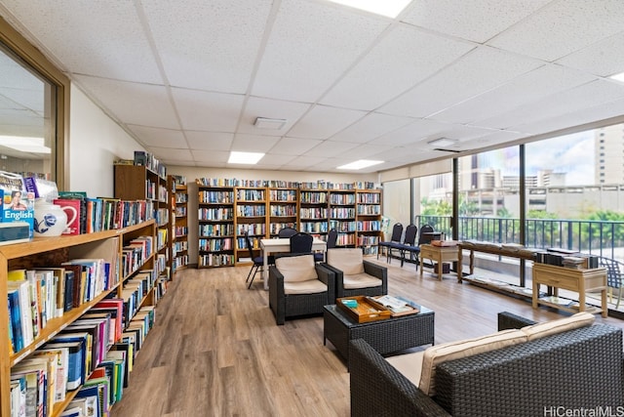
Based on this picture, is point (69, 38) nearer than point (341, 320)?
Yes

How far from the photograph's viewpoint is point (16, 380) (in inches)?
39.2

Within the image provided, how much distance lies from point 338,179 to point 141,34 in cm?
631

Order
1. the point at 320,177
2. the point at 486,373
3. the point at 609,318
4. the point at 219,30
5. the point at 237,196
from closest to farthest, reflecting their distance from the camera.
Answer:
the point at 486,373, the point at 219,30, the point at 609,318, the point at 237,196, the point at 320,177

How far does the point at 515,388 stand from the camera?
41.7 inches

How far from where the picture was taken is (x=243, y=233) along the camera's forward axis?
20.6 ft

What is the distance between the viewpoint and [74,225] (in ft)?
4.78

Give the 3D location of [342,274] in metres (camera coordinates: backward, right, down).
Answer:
(-3.32, 0.37, 0.81)

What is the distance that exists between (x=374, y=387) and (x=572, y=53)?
242 cm

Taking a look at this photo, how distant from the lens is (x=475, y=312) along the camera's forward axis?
3379mm

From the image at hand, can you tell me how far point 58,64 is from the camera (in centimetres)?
194

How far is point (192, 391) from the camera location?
78.5 inches

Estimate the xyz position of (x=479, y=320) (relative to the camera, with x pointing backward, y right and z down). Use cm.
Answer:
(-314, 193, 129)

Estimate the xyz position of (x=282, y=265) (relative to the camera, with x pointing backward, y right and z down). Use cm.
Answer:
(-351, -38, 73)

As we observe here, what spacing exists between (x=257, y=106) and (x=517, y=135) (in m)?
3.70

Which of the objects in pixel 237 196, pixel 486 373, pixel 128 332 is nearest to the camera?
pixel 486 373

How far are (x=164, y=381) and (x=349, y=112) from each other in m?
2.96

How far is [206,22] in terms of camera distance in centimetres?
151

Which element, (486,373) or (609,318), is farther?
(609,318)

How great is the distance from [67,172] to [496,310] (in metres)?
4.75

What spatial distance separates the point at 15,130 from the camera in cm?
167

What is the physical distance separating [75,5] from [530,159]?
5364 millimetres
